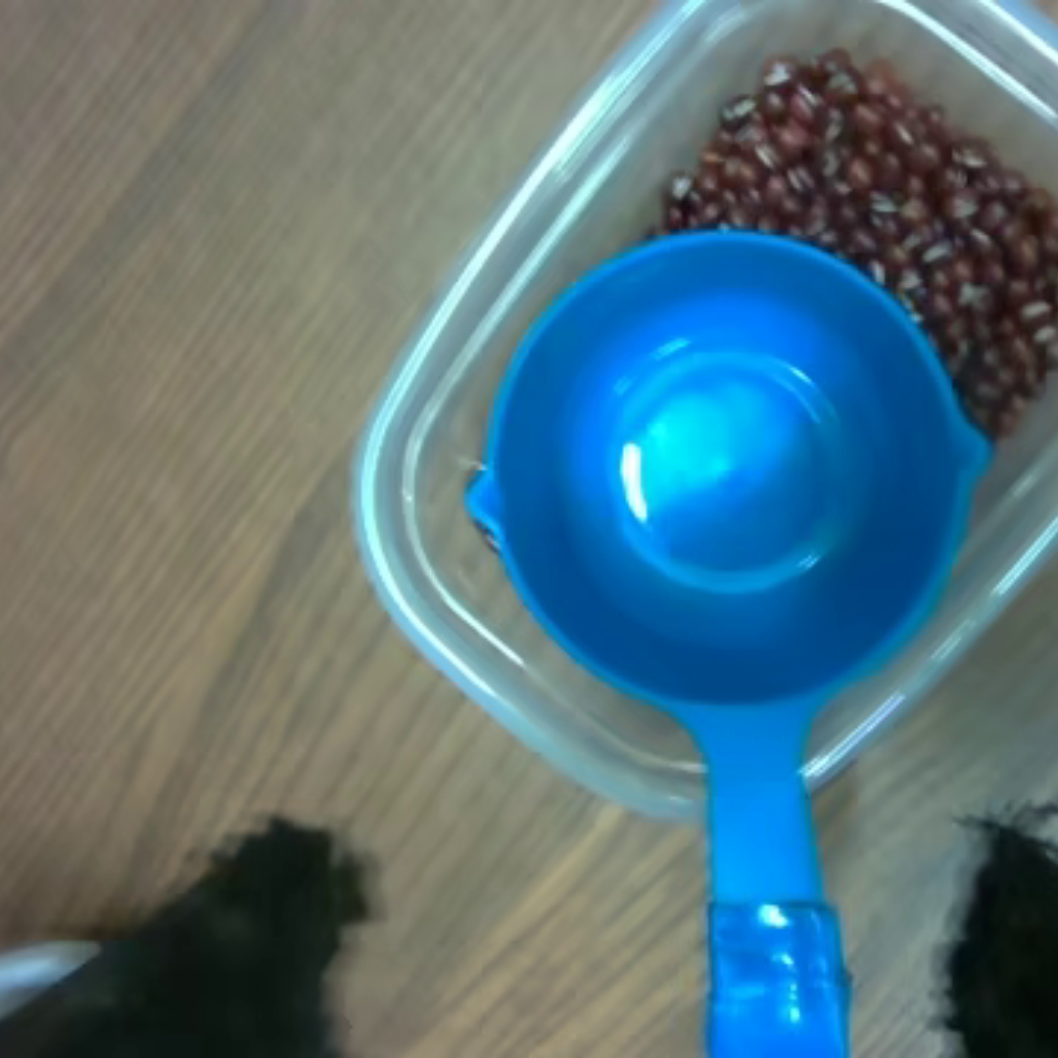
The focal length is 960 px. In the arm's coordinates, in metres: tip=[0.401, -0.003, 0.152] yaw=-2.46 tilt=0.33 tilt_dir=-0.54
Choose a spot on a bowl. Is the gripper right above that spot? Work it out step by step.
Bowl: pixel (1018, 83)
Going straight down, the gripper lands at: (716, 654)
Error right in the picture ≈ 0.052 m
Error up in the picture ≈ 0.105 m
Picture right, in the arm's axes = (cos(yaw), sin(yaw)) = (cos(-2.46), sin(-2.46)) = (-0.777, -0.630)
Picture up, in the arm's axes = (-sin(yaw), cos(yaw)) = (0.630, -0.777)
Move = error right * picture right + error up * picture up = 0.052 * (-0.777, -0.630) + 0.105 * (0.630, -0.777) = (0.026, -0.114) m
Goal = tip + move = (0.401, -0.003) + (0.026, -0.114) = (0.427, -0.117) m
Distance to move = sqrt(0.026^2 + (-0.114)^2) = 0.117 m
Lined up (within 0.02 m)? 0.117 >= 0.02, so no
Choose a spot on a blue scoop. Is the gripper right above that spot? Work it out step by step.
Blue scoop: pixel (718, 498)
Going straight down, the gripper lands at: (716, 654)
Error right in the picture ≈ -0.002 m
Error up in the picture ≈ 0.028 m
Picture right, in the arm's axes = (cos(yaw), sin(yaw)) = (cos(-2.46), sin(-2.46)) = (-0.777, -0.630)
Picture up, in the arm's axes = (-sin(yaw), cos(yaw)) = (0.630, -0.777)
Move = error right * picture right + error up * picture up = -0.002 * (-0.777, -0.630) + 0.028 * (0.630, -0.777) = (0.019, -0.020) m
Goal = tip + move = (0.401, -0.003) + (0.019, -0.020) = (0.420, -0.023) m
Distance to move = sqrt(0.019^2 + (-0.020)^2) = 0.028 m
Lined up (within 0.02 m)? 0.028 >= 0.02, so no
